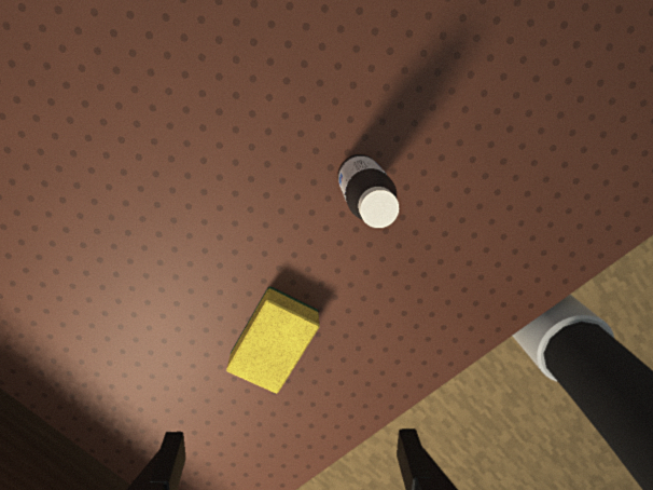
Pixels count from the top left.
to reach the bottle do the jaws go right?
Yes
How far should the hand move laterally to line up with pixel (153, 288)? Answer in a sentence.
Centering the tool tip on pixel (153, 288) calls for a sideways translation of 15.6 cm left.
How far does the sponge sit to either side of the jaws? Answer in a sentence.
Seen from the wrist camera, the sponge is offset from the fingertips by 2.2 cm left.
